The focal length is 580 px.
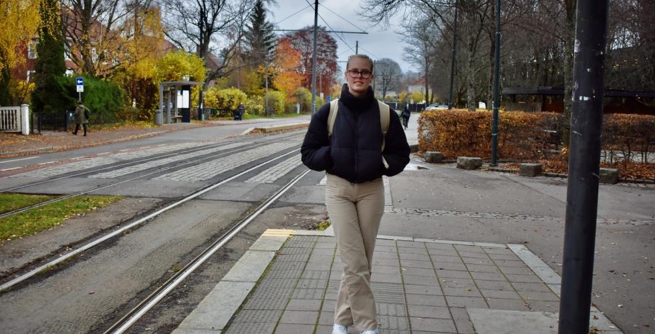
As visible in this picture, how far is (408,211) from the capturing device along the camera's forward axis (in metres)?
9.16

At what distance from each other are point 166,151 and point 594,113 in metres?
18.4

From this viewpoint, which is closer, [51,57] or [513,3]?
[513,3]

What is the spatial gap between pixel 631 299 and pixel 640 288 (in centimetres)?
48

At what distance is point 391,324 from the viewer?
162 inches

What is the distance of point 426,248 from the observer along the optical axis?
21.5 feet

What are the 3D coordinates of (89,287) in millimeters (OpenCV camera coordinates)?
(-2158, 1093, 5230)

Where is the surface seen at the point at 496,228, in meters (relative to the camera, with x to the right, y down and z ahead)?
(2.37, 0.87, 8.09)

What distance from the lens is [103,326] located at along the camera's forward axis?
432cm

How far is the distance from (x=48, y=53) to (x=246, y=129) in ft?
38.6

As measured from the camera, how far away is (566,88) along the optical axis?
58.7 ft

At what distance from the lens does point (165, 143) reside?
2447 centimetres

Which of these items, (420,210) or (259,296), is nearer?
(259,296)

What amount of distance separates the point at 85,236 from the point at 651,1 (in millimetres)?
16489

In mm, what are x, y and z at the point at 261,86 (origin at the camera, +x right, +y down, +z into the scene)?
(-8521, -10424, 74750)

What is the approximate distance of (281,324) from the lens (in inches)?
161

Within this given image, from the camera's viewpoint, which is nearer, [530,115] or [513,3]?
[530,115]

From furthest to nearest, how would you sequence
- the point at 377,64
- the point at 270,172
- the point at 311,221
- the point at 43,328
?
the point at 377,64 > the point at 270,172 > the point at 311,221 > the point at 43,328

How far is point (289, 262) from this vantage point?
5781mm

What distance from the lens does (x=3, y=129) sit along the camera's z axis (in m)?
25.2

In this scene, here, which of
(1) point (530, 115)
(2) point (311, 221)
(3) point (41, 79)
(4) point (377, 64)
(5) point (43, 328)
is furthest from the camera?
(4) point (377, 64)

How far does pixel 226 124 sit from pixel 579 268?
41.9 m

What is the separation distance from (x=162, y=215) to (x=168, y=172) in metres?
5.00
